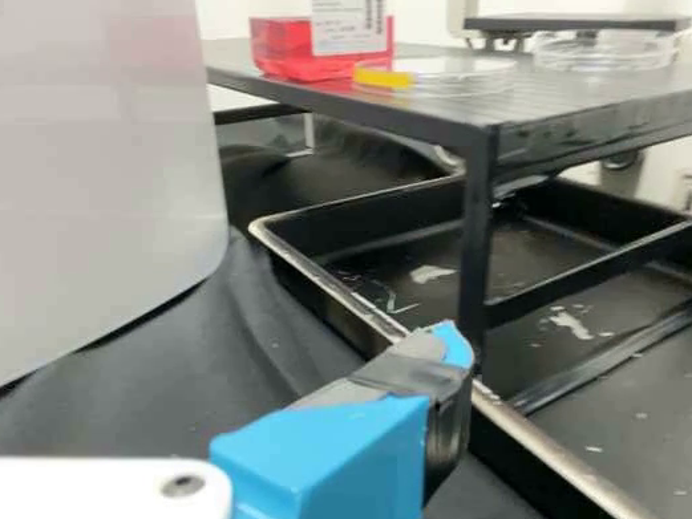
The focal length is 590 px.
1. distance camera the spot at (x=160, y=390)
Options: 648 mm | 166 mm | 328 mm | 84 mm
328 mm
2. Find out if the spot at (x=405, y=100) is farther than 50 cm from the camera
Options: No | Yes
No
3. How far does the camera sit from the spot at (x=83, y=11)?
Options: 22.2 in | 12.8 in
12.8 in
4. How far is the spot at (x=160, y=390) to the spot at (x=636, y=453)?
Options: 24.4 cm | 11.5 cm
24.4 cm
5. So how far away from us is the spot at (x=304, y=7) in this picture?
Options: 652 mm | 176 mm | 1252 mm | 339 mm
339 mm
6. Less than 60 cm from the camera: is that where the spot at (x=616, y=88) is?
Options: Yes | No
Yes
